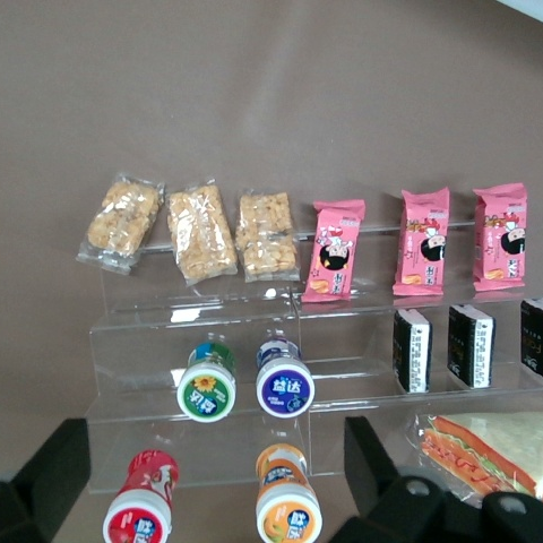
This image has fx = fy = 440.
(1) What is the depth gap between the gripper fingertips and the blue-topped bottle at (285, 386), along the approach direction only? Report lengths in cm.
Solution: Roughly 24.7 centimeters
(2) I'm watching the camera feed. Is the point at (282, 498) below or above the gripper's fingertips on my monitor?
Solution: Below
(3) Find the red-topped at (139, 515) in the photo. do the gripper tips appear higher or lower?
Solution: Higher
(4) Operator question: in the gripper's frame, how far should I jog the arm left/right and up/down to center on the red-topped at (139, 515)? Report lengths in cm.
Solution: Left: 8.1 centimeters, then down: 17.3 centimeters
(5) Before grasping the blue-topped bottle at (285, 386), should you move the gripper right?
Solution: Yes
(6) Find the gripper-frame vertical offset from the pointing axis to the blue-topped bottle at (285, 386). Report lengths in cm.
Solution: Down: 8.6 centimeters
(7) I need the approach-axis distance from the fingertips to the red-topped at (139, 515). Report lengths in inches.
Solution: Roughly 7.2 inches
